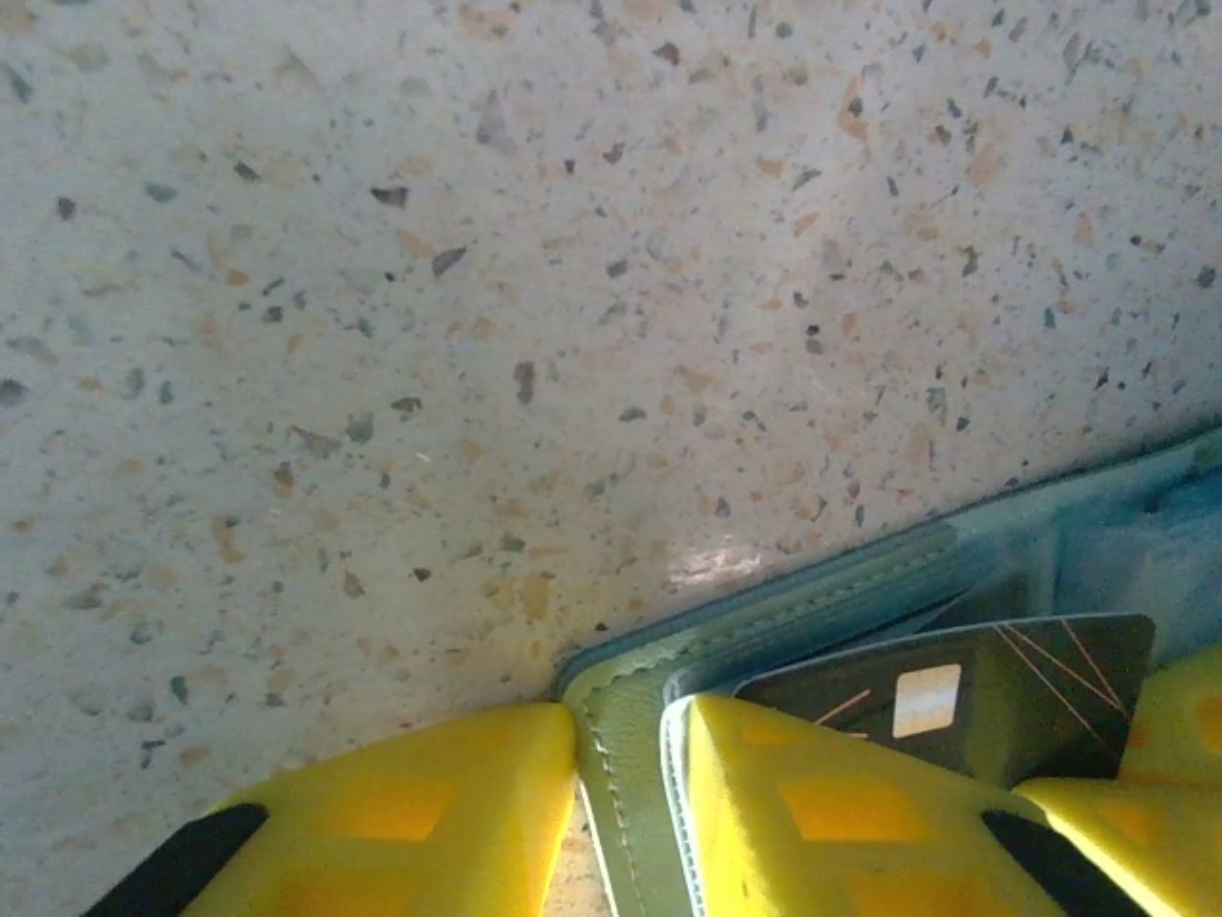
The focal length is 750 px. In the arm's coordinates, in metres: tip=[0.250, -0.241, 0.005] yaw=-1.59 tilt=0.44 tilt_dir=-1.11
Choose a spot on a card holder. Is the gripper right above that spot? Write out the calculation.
Card holder: pixel (762, 619)
Where the gripper would land: (621, 730)
Gap right in the image ~ 0.019 m
Gap up in the image ~ 0.012 m
Image right, in the arm's axes = (cos(yaw), sin(yaw)) = (cos(-1.59), sin(-1.59)) = (-0.019, -1.000)
Image up, in the arm's axes = (-sin(yaw), cos(yaw)) = (1.000, -0.019)
Move = gap right * image right + gap up * image up = 0.019 * (-0.019, -1.000) + 0.012 * (1.000, -0.019) = (0.012, -0.019) m
New position = tip + move = (0.250, -0.241) + (0.012, -0.019) = (0.262, -0.260) m
Length of the move = sqrt(0.012**2 + (-0.019)**2) = 0.022 m
Lined up (within 0.02 m)? 0.022 >= 0.02, so no
